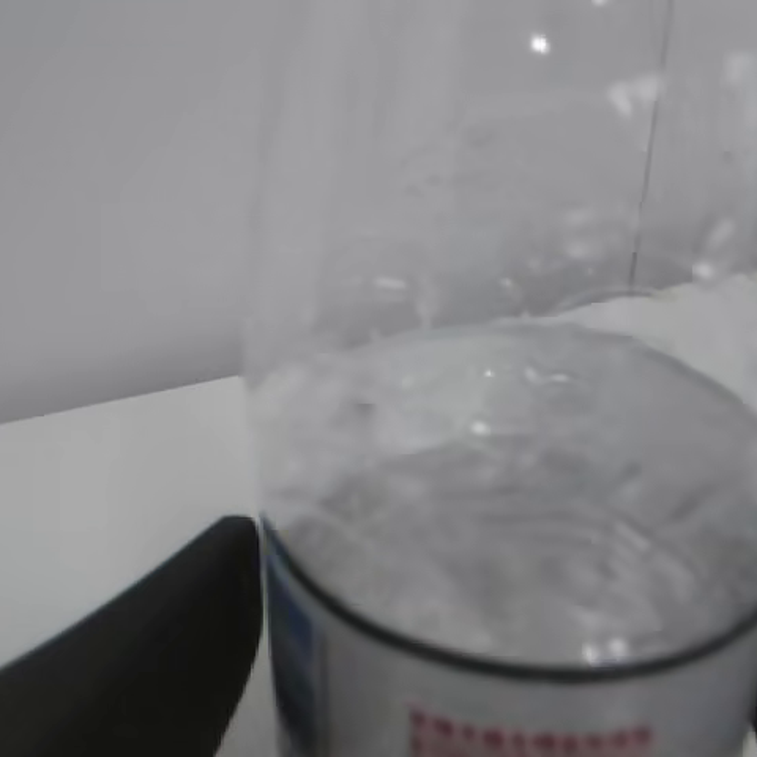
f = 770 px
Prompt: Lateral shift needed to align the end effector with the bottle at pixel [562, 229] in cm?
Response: Right 4 centimetres

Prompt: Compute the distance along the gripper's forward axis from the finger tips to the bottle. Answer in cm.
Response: 37 centimetres

